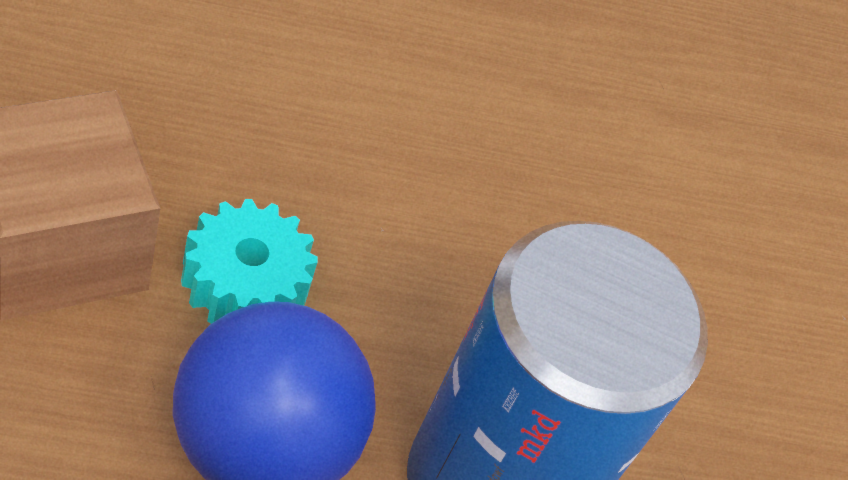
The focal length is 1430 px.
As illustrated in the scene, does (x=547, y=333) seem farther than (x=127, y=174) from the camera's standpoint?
No

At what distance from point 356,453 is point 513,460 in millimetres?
58

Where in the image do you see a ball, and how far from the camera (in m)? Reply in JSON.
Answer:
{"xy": [274, 396], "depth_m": 0.440}

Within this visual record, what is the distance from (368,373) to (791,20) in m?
0.340

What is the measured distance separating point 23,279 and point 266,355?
0.328ft

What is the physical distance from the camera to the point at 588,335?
0.408 m

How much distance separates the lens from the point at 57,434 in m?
0.485

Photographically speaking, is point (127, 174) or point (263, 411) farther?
point (127, 174)

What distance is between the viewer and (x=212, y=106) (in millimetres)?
583

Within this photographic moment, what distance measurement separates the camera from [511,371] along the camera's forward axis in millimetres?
408

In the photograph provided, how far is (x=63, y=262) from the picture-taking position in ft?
1.603

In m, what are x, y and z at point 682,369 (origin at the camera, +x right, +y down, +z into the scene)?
(0.074, 0.037, 0.409)

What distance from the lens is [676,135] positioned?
25.02 inches

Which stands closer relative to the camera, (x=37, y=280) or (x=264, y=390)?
(x=264, y=390)

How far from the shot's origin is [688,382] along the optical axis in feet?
1.347

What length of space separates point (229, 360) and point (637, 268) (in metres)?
0.129

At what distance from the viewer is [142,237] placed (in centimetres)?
49.5

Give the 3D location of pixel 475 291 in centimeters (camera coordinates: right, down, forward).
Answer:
(2.0, 2.0, 56.0)
